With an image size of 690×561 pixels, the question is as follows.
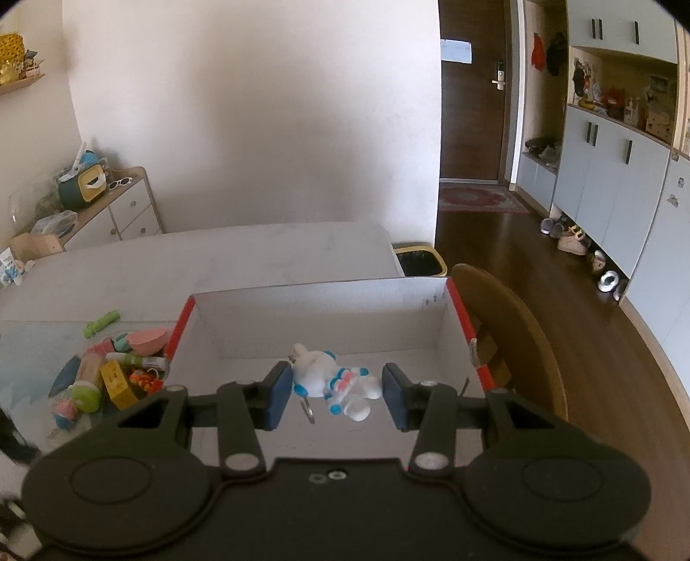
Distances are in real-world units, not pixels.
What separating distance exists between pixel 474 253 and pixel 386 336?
1.54 meters

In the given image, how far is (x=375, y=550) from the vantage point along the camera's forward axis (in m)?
0.04

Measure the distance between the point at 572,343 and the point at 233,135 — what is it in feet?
5.44

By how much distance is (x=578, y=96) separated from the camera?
3.670 ft

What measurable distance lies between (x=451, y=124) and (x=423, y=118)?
54.76 inches

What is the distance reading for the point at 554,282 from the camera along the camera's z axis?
1462 millimetres

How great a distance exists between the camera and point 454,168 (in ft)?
7.61

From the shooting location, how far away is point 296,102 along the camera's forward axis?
979mm

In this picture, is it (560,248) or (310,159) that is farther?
(560,248)

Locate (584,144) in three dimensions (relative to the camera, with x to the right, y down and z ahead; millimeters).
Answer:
(1222, -755, 1151)

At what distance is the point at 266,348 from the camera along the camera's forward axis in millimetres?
347

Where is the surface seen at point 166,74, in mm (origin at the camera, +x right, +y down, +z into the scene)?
(-675, -837, 871)

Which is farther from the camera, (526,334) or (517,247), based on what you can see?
(517,247)

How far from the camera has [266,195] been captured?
1.22 meters

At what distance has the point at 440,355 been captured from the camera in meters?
0.33

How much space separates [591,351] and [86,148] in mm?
2473

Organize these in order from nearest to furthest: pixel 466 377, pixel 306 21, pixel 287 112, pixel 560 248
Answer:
pixel 466 377, pixel 306 21, pixel 287 112, pixel 560 248

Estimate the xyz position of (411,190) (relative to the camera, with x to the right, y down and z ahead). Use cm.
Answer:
(26.3, -39.9, 117.7)

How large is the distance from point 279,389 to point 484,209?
230.2 cm

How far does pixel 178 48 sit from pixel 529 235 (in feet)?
7.03

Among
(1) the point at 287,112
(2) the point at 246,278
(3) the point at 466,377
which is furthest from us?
(1) the point at 287,112

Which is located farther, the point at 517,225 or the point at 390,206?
the point at 517,225

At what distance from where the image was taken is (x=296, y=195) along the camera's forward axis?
3.999 ft
